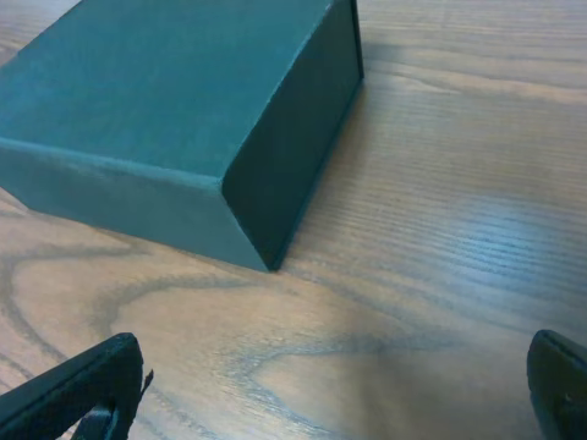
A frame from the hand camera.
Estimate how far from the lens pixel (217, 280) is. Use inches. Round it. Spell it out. Nine inches.
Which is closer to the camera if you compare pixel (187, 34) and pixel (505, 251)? Pixel (505, 251).
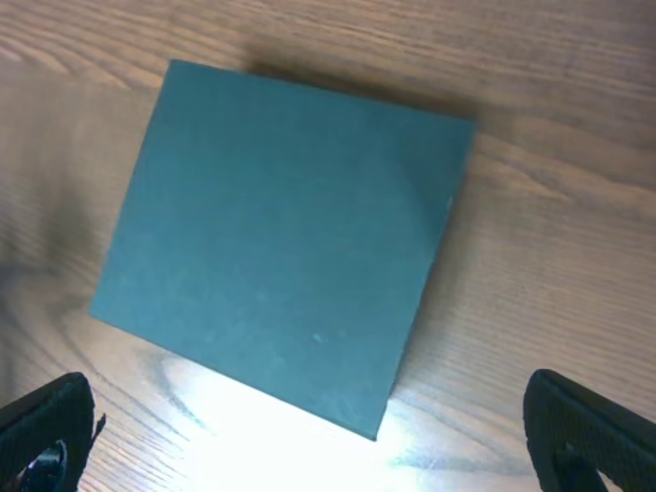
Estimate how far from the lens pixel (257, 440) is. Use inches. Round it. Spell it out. Fourteen inches.
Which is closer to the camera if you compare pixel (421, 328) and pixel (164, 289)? Pixel (164, 289).
